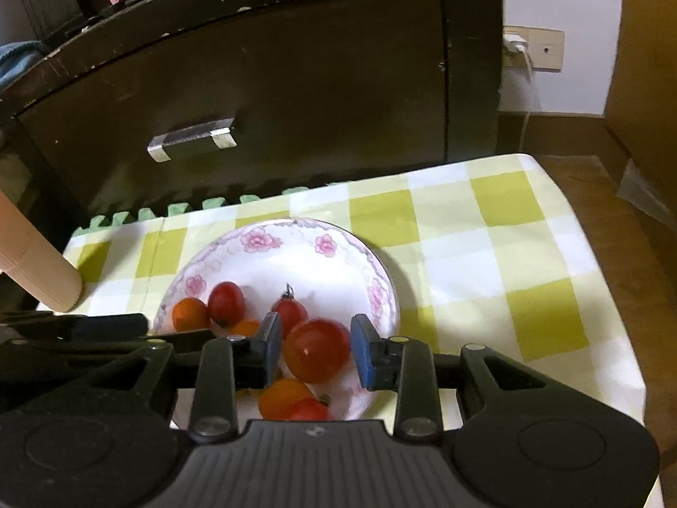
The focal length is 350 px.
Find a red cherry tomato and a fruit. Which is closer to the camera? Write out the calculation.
Red cherry tomato: at (292, 312), depth ≈ 23.3 cm
Fruit: at (315, 350), depth ≈ 19.9 cm
Comparison: 19.9 < 23.3
Closer: fruit
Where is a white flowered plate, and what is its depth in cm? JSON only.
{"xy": [334, 273], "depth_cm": 26.5}
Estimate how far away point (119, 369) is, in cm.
7.4
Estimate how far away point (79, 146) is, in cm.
31.9
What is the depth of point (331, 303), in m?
0.255
